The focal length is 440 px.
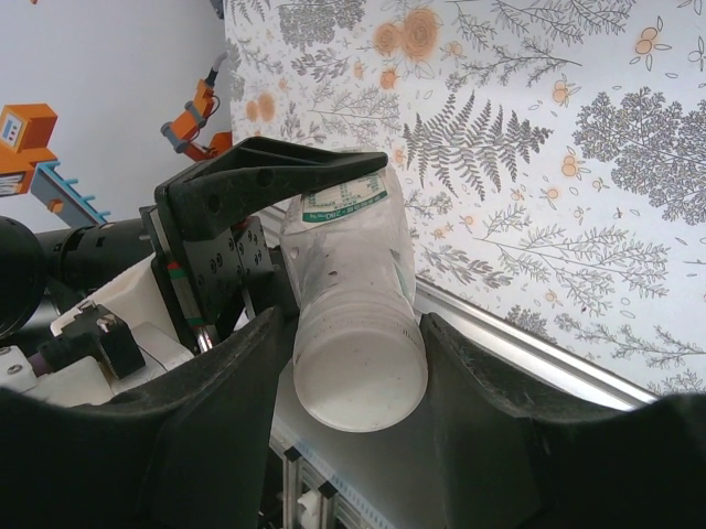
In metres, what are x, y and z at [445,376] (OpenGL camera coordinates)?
(0.021, -0.027, -0.104)

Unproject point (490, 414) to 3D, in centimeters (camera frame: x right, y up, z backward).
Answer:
(2.2, -2.5, -7.0)

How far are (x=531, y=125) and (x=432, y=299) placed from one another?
22.2 cm

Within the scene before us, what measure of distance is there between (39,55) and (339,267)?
63.4 cm

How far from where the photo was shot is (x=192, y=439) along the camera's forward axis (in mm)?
67

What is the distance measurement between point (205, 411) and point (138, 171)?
728mm

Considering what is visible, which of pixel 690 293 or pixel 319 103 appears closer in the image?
pixel 690 293

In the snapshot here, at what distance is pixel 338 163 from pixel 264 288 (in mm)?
83

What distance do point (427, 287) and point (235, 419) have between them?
0.433 meters

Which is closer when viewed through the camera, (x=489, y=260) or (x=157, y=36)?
(x=489, y=260)

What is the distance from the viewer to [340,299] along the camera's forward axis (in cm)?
12.9

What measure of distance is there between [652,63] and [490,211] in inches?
6.66

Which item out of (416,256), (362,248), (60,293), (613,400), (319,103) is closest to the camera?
(362,248)

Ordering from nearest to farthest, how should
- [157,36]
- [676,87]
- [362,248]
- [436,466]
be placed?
1. [362,248]
2. [676,87]
3. [436,466]
4. [157,36]

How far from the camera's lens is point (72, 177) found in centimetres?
63.3

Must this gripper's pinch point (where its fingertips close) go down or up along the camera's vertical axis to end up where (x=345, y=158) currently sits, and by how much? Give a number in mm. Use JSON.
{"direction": "up", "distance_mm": 73}

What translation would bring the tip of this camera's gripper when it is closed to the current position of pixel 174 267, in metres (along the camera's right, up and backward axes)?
(-0.068, 0.017, -0.018)

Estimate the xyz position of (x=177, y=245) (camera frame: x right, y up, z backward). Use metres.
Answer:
(-0.068, 0.007, -0.164)

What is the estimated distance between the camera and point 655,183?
0.317 m

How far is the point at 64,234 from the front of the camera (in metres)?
0.211

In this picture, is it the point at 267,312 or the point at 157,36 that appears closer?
the point at 267,312

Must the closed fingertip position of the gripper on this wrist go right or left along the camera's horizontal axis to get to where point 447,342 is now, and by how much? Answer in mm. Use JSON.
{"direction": "right", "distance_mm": 25}

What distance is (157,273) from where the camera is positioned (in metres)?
0.168

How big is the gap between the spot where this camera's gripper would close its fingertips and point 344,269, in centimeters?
1.7

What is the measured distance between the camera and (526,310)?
1.392 ft

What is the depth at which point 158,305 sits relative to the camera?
169 millimetres

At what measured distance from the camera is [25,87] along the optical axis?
560mm
